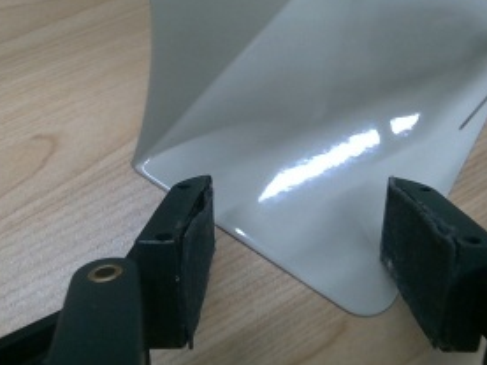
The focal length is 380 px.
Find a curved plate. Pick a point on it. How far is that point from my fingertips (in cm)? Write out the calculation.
Where the fingertips would meet: at (295, 211), depth ≈ 11.4 cm
Curved plate: at (326, 74), depth ≈ 13.6 cm
Ahead = object depth - fingertip depth = 13.6 - 11.4 = 2.2 cm
Right of the fingertips ≈ 1.3 cm
Down from the fingertips ≈ -4.7 cm
Distance = sqrt(ahead^2 + right^2 + down^2) = sqrt(2.2^2 + 1.3^2 + (-4.7)^2) = 5.3 cm
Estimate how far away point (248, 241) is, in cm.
10.9
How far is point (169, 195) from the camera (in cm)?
8.5
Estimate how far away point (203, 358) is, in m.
0.10
